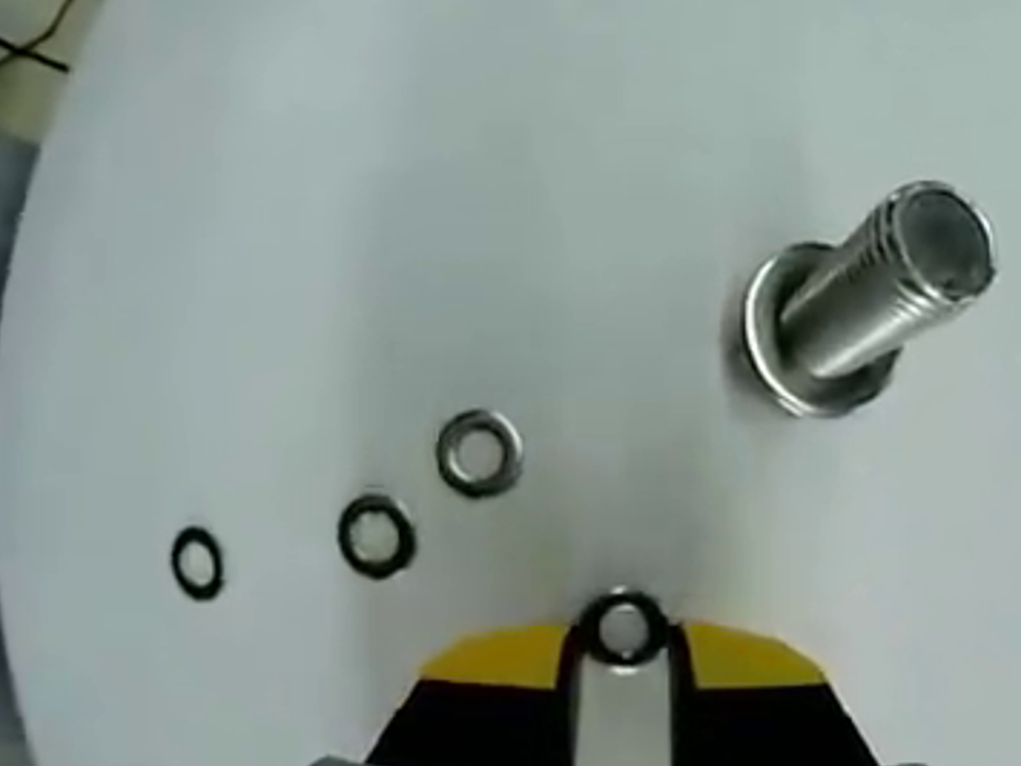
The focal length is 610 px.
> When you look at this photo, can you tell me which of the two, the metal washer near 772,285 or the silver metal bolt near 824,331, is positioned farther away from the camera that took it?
The metal washer is the farther one.
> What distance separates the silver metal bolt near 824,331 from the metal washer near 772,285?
About 2.4 cm, straight-line.
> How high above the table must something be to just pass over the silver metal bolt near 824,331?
Its top is 6.6 cm up.
